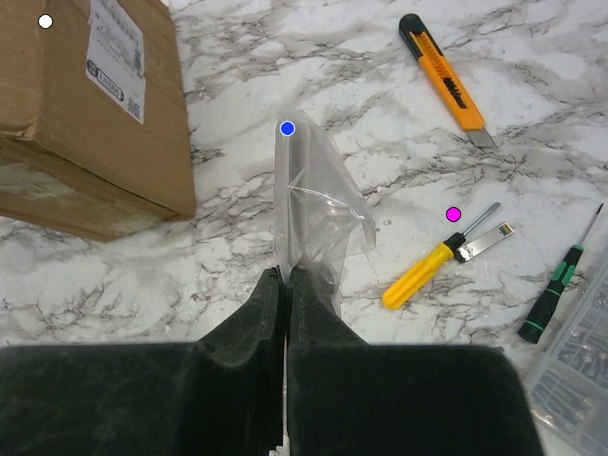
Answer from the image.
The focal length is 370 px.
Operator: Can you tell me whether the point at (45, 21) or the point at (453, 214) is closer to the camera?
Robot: the point at (45, 21)
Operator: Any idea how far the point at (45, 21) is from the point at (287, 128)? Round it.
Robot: 9 in
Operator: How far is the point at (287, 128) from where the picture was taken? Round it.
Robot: 6 in
